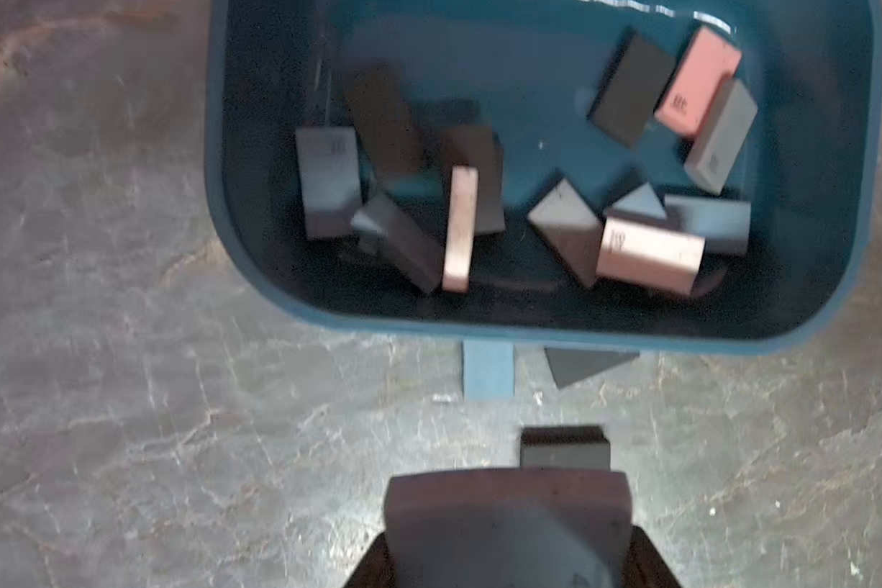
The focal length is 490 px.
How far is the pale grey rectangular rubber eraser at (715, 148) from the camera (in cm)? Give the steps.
Real size ≈ 5.0 cm
Edge pixels: (699, 186), (744, 86)
Size in the image = √((744 - 699)² + (186 - 86)²) = 110 px
Depth = focal length × real size / size in the image = 490 × 5.0 / 110 = 22.3 cm
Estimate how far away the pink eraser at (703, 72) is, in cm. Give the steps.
Real size ≈ 4.9 cm
Edge pixels: (673, 129), (722, 38)
Size in the image = √((722 - 673)² + (129 - 38)²) = 103 px
Depth = focal length × real size / size in the image = 490 × 4.9 / 103 = 23.3 cm
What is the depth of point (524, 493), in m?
0.085
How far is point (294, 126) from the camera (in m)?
0.210
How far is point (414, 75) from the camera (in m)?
0.225
